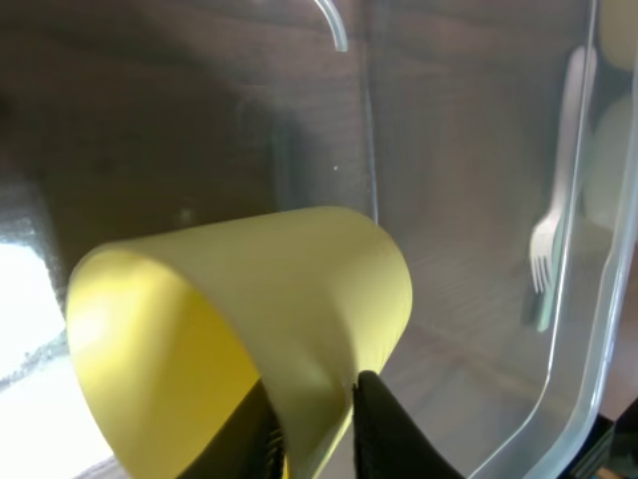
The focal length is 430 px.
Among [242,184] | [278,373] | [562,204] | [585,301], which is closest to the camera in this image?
[278,373]

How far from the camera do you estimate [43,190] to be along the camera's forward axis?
122 mm

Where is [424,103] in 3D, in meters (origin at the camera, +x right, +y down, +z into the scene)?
(0.050, -0.065, 0.206)

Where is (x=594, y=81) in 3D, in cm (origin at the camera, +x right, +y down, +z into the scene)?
(19.1, -10.9, 30.0)

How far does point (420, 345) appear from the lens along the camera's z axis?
0.256 meters

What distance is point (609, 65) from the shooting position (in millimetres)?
307

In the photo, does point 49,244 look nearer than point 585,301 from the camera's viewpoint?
Yes

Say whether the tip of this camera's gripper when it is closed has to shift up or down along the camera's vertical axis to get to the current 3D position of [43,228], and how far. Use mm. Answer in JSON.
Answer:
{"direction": "up", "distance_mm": 37}

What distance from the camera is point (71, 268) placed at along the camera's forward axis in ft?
0.431

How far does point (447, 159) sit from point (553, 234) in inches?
5.59

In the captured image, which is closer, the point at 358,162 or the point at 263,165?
the point at 263,165

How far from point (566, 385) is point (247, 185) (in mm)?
410

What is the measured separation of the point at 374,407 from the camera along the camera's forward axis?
7.5 centimetres

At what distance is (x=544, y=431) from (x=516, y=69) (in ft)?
1.152

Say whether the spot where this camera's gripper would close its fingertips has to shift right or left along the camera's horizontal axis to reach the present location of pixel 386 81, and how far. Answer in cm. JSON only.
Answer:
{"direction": "right", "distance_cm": 3.2}

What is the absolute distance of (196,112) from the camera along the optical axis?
0.143 meters

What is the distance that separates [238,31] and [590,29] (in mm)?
254

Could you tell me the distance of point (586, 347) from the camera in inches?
16.92

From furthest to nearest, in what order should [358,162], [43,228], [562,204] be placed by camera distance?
[562,204] → [358,162] → [43,228]

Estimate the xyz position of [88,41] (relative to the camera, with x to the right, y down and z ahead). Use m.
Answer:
(-0.065, -0.056, 0.119)

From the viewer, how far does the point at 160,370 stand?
135 millimetres

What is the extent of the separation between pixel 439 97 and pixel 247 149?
10.7 cm

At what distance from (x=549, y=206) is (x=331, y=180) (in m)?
0.196

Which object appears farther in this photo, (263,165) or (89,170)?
(263,165)

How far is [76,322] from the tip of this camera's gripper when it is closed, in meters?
0.076

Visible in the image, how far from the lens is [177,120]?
0.140 meters

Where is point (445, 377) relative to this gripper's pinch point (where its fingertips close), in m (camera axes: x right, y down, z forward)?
(0.085, 0.056, 0.187)
